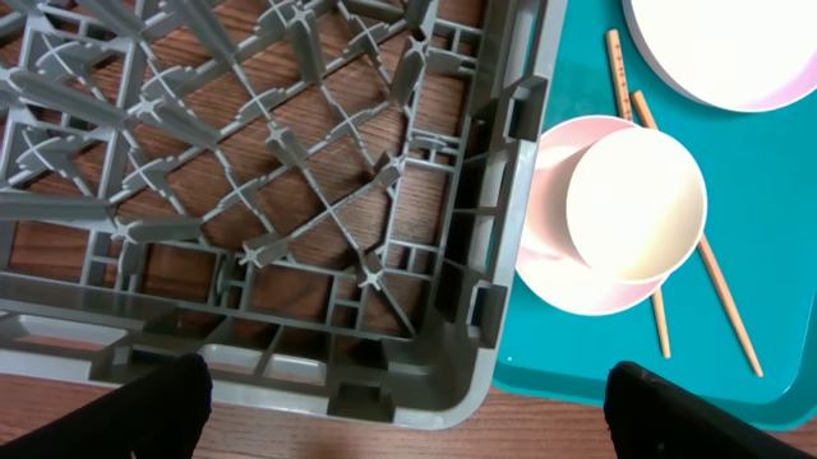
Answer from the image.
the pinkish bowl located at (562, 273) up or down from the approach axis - down
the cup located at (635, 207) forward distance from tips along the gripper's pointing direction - 4.8 inches
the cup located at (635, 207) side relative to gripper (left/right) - right
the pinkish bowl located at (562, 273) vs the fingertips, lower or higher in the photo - higher
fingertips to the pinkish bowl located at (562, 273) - 7.3 inches
